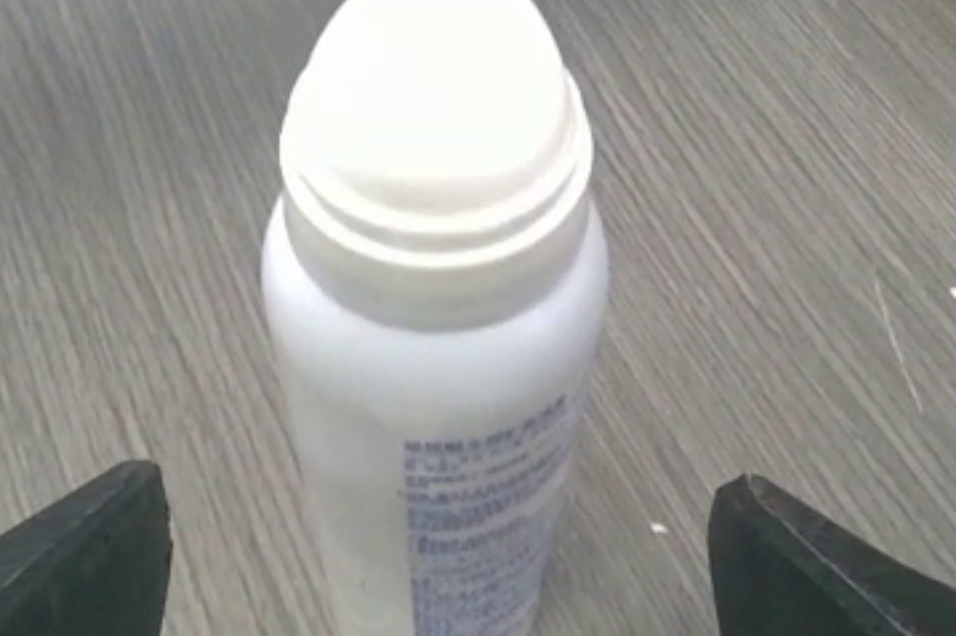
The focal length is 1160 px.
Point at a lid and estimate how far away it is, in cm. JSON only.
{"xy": [435, 126], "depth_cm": 11.3}
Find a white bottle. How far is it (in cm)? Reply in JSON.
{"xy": [435, 278], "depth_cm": 11.9}
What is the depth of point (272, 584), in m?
0.24
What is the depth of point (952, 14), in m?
0.34
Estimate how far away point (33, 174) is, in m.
0.30
